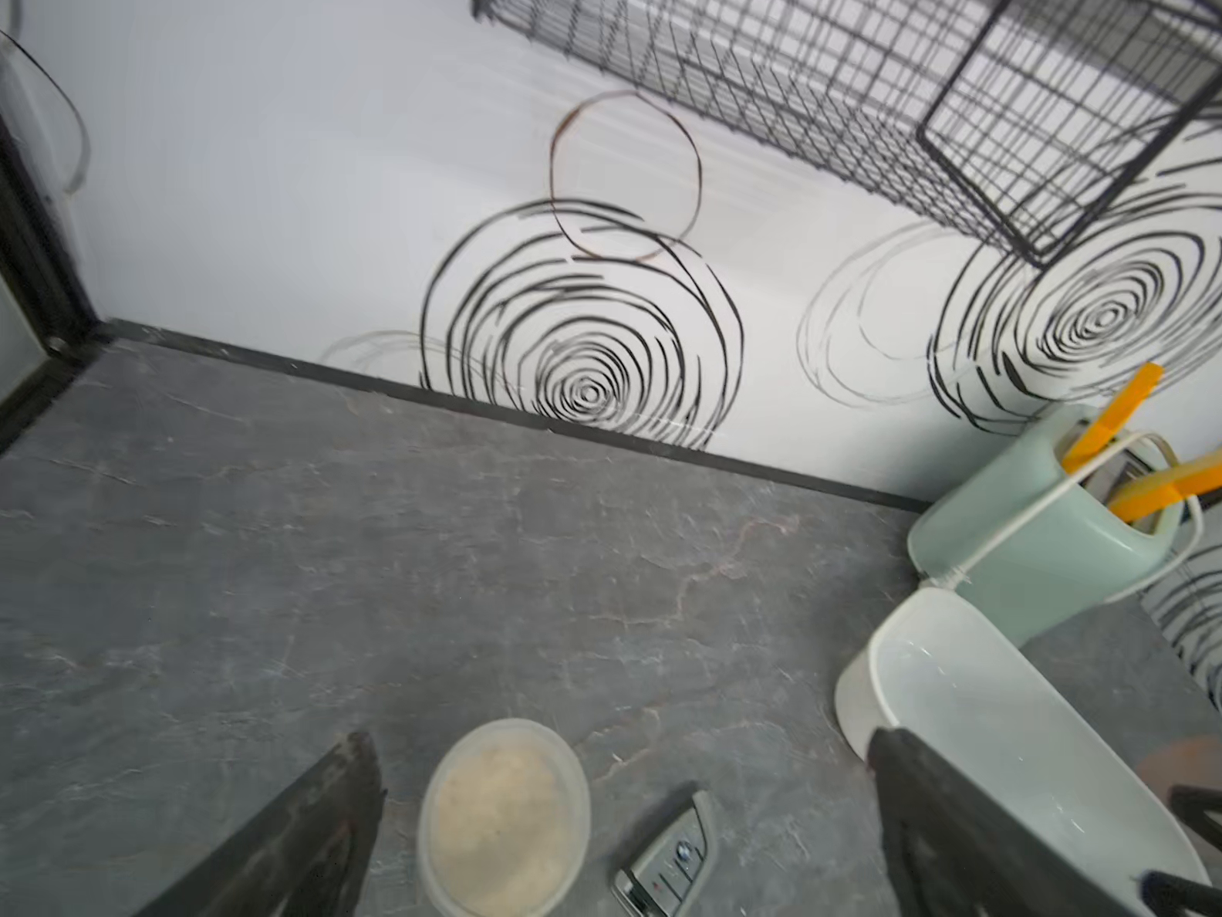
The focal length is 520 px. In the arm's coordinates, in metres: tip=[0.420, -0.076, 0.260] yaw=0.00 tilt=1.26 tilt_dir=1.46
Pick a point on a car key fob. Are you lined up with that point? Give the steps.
Car key fob: at (657, 889)
Going straight down, the gripper lands at: (499, 870)
Error right in the picture ≈ 0.107 m
Error up in the picture ≈ 0.009 m (measured in the arm's xy plane; from this camera angle, the point appears below the landing spot)
Picture right, in the arm's axes = (cos(yaw), sin(yaw)) = (cos(0.00), sin(0.00)) = (1.000, 0.000)
Picture up, in the arm's axes = (-sin(yaw), cos(yaw)) = (0.000, 1.000)
Move = error right * picture right + error up * picture up = 0.107 * (1.000, 0.000) + 0.009 * (0.000, 1.000) = (0.107, 0.009) m
New position = tip + move = (0.420, -0.076) + (0.107, 0.009) = (0.527, -0.067) m
Distance to move = sqrt(0.107^2 + 0.009^2) = 0.107 m
Lined up (within 0.02 m)? 0.107 >= 0.02, so no
